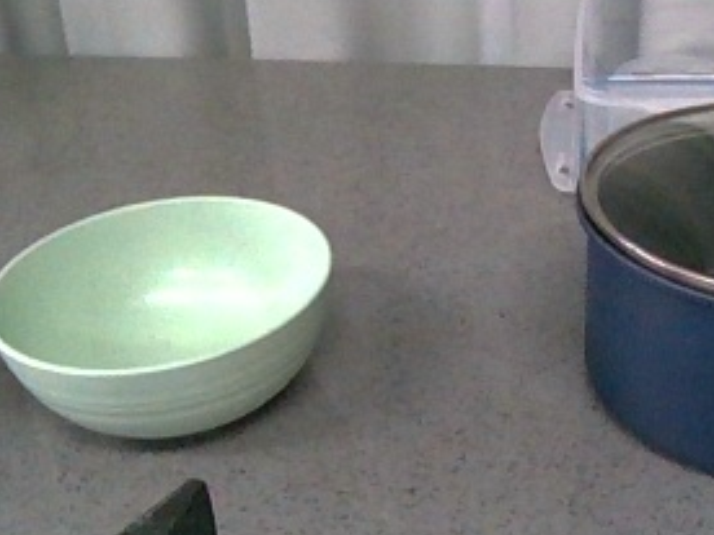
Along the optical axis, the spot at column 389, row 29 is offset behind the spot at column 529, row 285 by 30 centimetres.
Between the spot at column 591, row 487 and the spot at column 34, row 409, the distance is 23 centimetres.
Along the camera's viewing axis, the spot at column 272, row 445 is 42 centimetres out.
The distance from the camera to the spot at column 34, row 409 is 45 centimetres.
